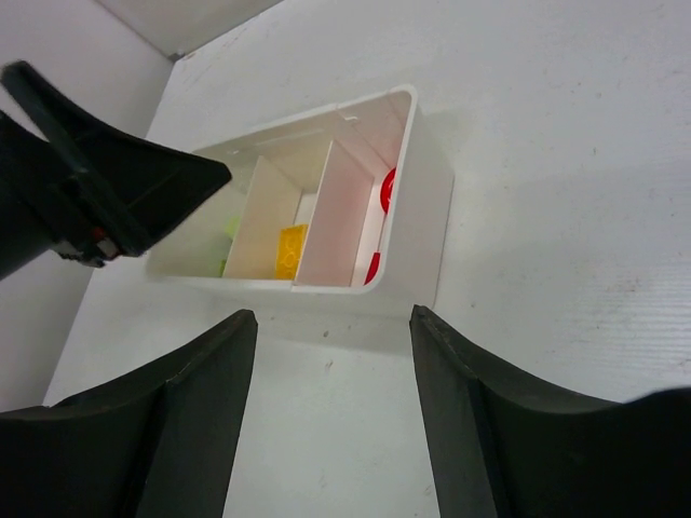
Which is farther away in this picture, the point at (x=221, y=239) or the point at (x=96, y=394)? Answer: the point at (x=221, y=239)
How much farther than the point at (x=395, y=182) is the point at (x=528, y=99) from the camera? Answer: 74mm
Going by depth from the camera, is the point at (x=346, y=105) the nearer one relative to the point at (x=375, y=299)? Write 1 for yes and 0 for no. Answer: 0
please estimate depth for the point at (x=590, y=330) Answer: 245mm
